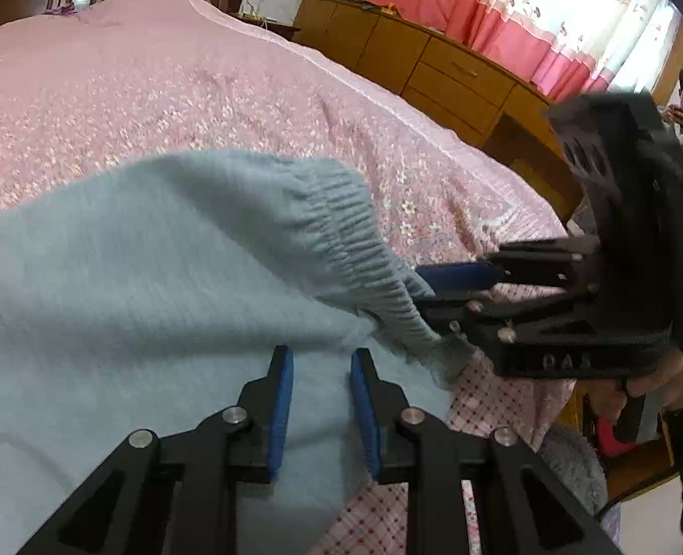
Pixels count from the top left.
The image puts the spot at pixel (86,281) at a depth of 11 cm.
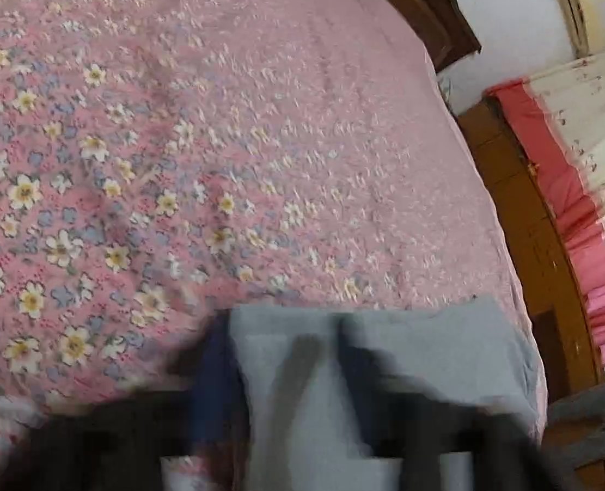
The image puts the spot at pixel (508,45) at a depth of 192 cm.
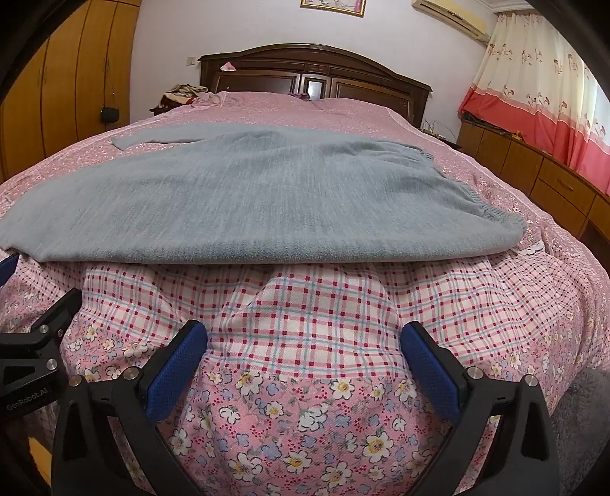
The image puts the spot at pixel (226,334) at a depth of 10 cm.
